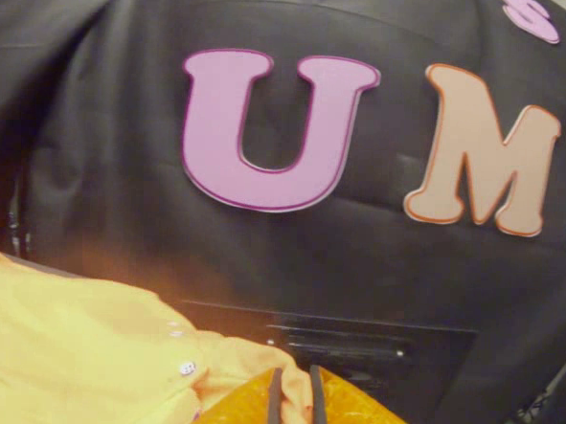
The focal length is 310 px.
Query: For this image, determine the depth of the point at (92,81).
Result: 0.447 meters
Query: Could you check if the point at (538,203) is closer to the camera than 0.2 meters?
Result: no
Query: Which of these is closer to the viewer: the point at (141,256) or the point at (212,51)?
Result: the point at (212,51)
